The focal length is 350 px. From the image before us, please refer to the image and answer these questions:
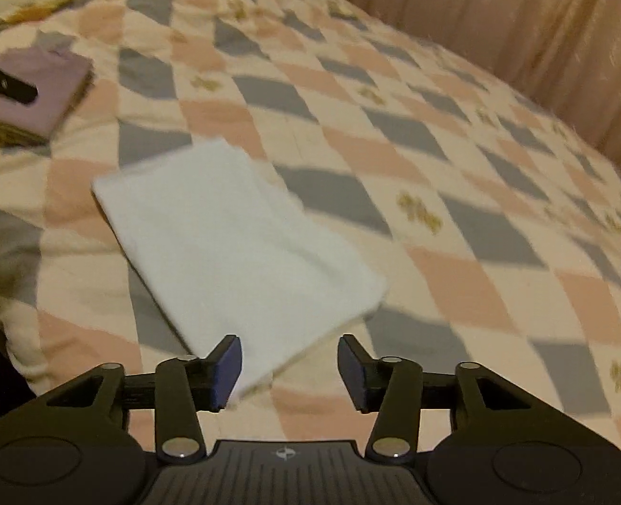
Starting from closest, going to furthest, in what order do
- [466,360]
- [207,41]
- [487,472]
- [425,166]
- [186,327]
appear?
[487,472], [186,327], [466,360], [425,166], [207,41]

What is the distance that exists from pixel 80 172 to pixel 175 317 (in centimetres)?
26.9

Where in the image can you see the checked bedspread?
(456, 168)

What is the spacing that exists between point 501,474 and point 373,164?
0.56 metres

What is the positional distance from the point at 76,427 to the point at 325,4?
1377 mm

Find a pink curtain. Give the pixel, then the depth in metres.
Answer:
(528, 11), 1.163 metres

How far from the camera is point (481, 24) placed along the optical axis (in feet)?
4.47

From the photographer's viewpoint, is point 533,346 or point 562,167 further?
point 562,167

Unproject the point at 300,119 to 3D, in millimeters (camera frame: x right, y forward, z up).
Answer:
(-15, 606, 240)

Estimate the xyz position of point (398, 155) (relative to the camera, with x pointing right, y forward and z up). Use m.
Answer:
(0.158, 0.600, 0.172)

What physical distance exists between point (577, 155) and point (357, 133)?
0.82 m

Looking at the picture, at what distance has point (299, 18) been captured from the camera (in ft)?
3.06

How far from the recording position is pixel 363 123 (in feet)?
2.12

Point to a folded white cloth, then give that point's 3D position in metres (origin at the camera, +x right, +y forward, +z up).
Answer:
(238, 253), at (-0.081, 0.391, -0.001)

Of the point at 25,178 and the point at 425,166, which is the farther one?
the point at 425,166

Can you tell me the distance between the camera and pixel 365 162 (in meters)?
0.57

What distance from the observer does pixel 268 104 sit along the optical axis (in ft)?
1.99

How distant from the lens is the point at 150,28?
62.6 cm

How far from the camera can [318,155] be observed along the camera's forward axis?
56.5 centimetres

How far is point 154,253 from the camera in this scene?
37.2 centimetres

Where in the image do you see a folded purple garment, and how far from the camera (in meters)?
(59, 84), 0.445 meters
